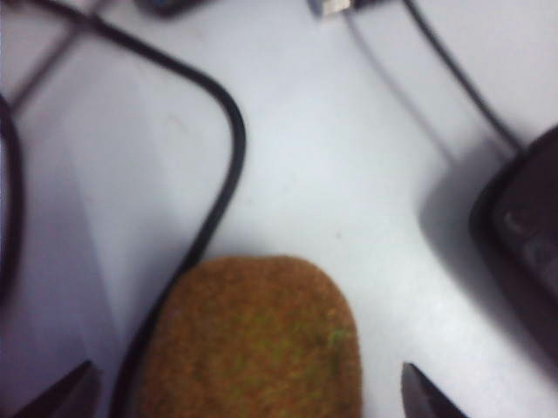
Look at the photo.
The z-distance from the camera to the spot at [340, 222] is 124 mm.
In this photo, of the spot at [519, 35] and the spot at [327, 391], the more distant one is the spot at [519, 35].
The distance between the lens and the spot at [412, 288] is 122 mm.
Seen from the camera, the spot at [514, 256] lies at a depth of 99 mm.
Seen from the camera, the spot at [285, 295] lies at a depth of 82 mm.
A string stretched from the spot at [285, 295] to the spot at [519, 35] would measure 119 mm.
The distance from the camera to the spot at [88, 396] is 90 mm.
